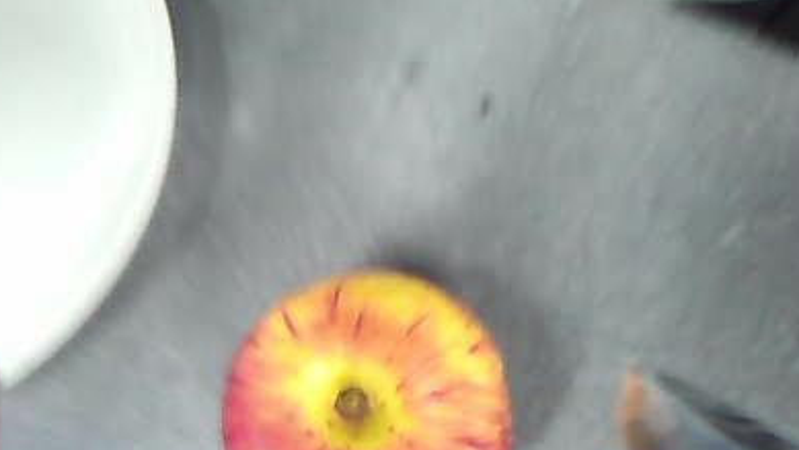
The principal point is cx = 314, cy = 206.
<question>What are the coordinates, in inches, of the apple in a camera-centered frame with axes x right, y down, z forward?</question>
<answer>(0.5, 1.8, 8.1)</answer>
